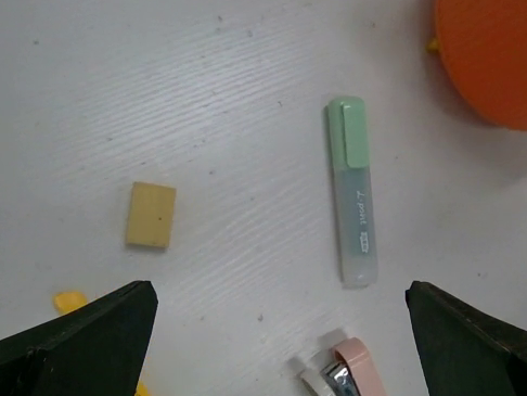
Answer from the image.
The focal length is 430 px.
Figure out the length of the green marker near <354, 190>. [inches] Digits only.
4.7

How wide is the green marker near <354, 190>, for grasping purposes? [inches] Digits only.
0.9

Give an estimate of the distance between the green marker near <354, 190> and the orange tub near <501, 75>. [inches] Digits only.
4.3

Depth of the green marker near <354, 190> from the viewer? [inches] Digits only.
10.4

How far off is the orange tub near <501, 75> from whoever took this picture? [inches] Digits only.
9.7

